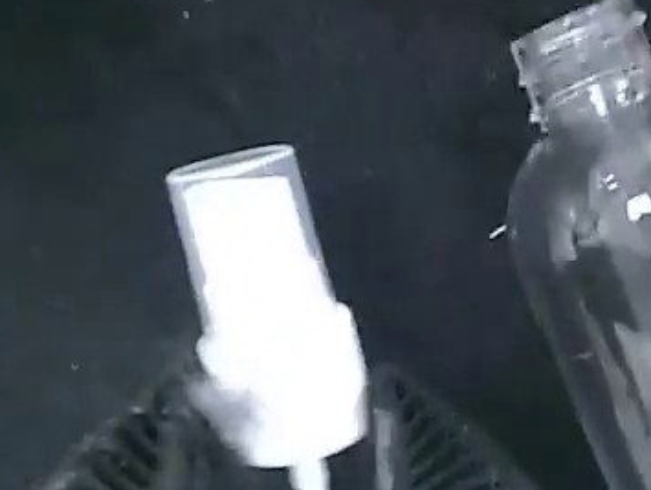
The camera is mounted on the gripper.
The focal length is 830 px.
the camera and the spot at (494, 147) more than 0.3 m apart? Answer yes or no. No
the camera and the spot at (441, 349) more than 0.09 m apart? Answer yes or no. Yes
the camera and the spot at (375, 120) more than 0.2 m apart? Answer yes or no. No
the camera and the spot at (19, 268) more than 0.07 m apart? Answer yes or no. Yes
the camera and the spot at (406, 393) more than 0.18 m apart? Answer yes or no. No
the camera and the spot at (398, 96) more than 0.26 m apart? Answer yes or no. No
